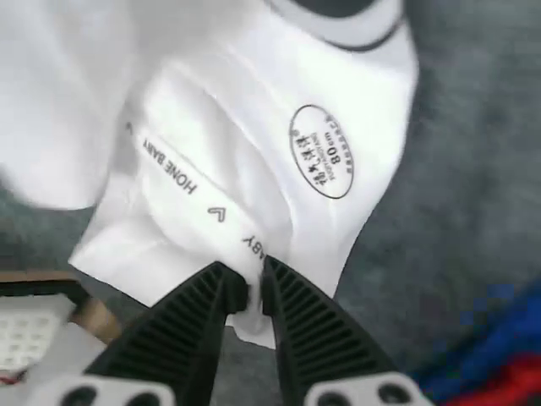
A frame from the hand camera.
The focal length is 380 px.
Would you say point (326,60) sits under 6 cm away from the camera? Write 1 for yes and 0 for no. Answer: 0
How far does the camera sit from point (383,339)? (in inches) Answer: About 9.1 in
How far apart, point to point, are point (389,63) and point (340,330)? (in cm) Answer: About 10.7 cm
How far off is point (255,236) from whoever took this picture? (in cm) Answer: About 13.1 cm
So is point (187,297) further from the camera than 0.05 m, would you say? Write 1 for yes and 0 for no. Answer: 1
